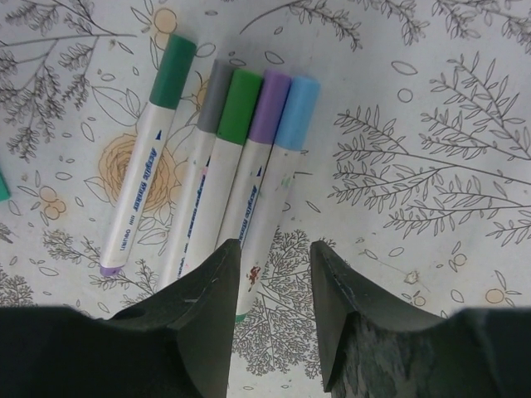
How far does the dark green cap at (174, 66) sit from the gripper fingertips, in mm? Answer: Distance is 89 millimetres.
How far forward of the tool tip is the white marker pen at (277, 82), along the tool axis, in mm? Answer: Estimated 54 millimetres.
